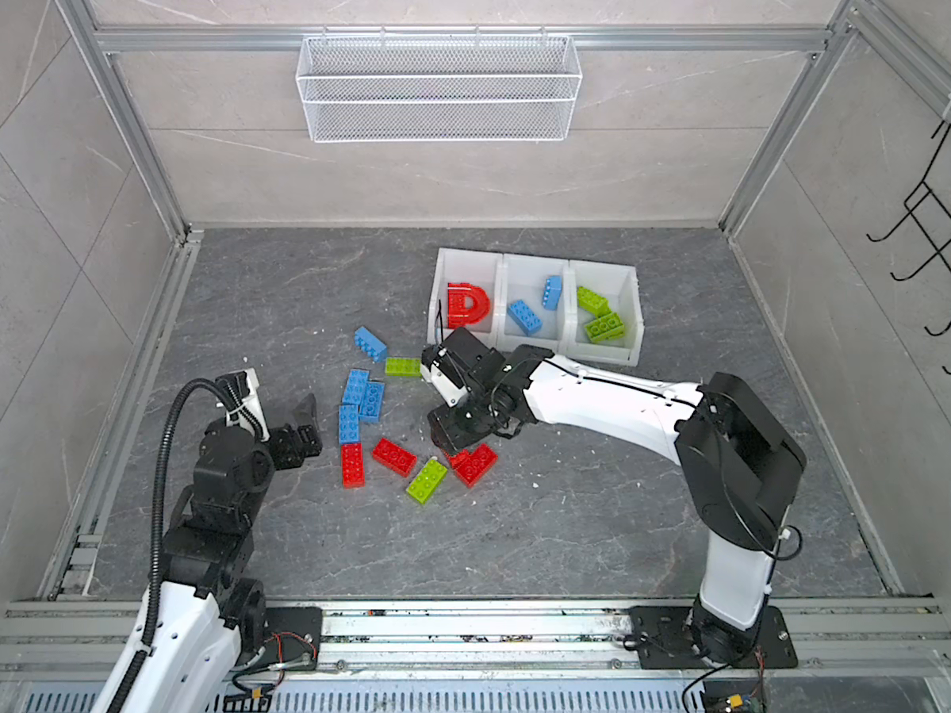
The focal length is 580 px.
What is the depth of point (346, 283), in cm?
113.7
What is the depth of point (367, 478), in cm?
89.0
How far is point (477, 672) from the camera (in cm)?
73.3
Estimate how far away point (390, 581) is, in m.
0.80
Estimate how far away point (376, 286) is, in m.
1.13
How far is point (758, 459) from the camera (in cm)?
50.8
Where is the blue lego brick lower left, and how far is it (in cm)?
(350, 412), 93.9 cm
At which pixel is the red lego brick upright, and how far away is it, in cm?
(353, 458), 89.4 cm
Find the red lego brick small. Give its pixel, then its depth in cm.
(397, 458), 89.1 cm
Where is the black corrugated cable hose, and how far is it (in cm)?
(207, 383), 62.3 cm
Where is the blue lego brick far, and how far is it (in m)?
(373, 346), 1.011 m
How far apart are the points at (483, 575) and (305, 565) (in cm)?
24.9
